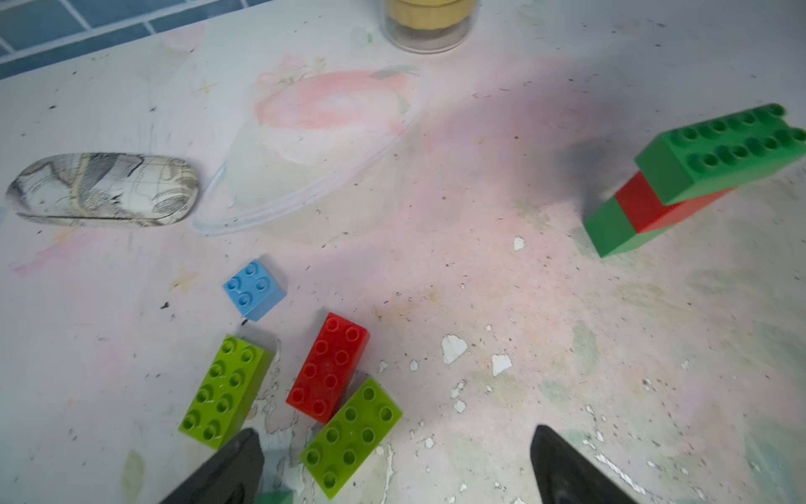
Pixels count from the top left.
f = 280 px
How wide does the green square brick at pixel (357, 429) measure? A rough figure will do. Roughly 3 centimetres.
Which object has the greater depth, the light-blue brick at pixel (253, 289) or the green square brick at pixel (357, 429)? That would be the light-blue brick.
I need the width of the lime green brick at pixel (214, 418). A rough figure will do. roughly 4 centimetres
